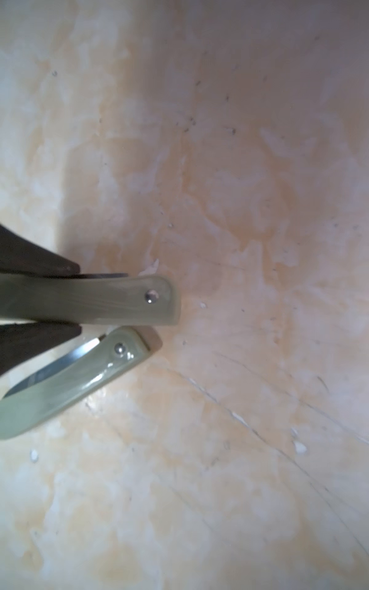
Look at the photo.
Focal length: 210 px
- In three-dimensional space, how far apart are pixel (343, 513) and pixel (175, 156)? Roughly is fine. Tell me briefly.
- Going straight from pixel (343, 513) to pixel (175, 156) covers 20 cm.
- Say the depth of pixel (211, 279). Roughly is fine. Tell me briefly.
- The camera sees pixel (211, 279) at a depth of 11 cm.
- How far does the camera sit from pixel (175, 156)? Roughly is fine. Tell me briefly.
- Measured from the camera, pixel (175, 156) is 11 cm away.
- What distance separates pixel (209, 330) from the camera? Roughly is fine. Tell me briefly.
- The depth of pixel (209, 330) is 11 cm.
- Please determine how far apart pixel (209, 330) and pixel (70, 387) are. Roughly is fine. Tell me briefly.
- The actual distance between pixel (209, 330) and pixel (70, 387) is close to 8 cm.
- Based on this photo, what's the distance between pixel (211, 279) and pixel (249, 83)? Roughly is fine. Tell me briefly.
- The direct distance between pixel (211, 279) and pixel (249, 83) works out to 10 cm.
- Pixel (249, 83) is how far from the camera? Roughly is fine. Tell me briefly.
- Seen from the camera, pixel (249, 83) lies at a depth of 11 cm.
